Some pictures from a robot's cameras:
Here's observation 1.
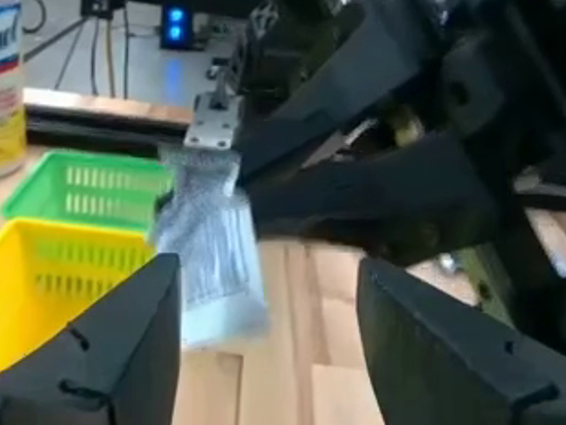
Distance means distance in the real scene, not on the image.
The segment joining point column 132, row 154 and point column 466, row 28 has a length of 507mm.
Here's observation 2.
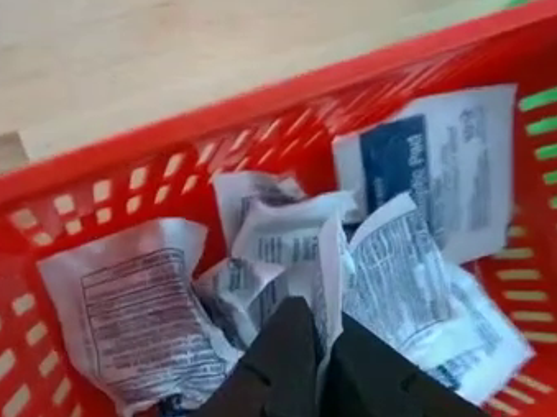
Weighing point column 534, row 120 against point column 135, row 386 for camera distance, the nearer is point column 135, row 386.
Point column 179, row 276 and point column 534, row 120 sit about 101mm from each other.
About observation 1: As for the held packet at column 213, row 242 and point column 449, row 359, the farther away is the held packet at column 213, row 242.
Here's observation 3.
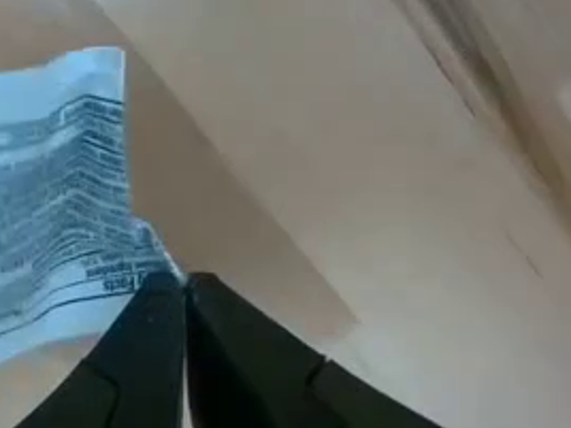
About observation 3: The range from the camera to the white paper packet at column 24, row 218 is 107mm.
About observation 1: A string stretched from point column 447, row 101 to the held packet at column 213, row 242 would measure 82mm.
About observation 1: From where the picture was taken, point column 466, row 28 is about 170mm away.
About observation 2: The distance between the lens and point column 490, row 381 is 146mm.
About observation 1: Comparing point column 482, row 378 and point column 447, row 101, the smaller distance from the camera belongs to point column 482, row 378.
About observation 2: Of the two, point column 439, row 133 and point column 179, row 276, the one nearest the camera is point column 179, row 276.
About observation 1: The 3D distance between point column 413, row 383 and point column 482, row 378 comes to 19mm.
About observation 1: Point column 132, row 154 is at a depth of 630mm.
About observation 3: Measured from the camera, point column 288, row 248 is 116mm away.
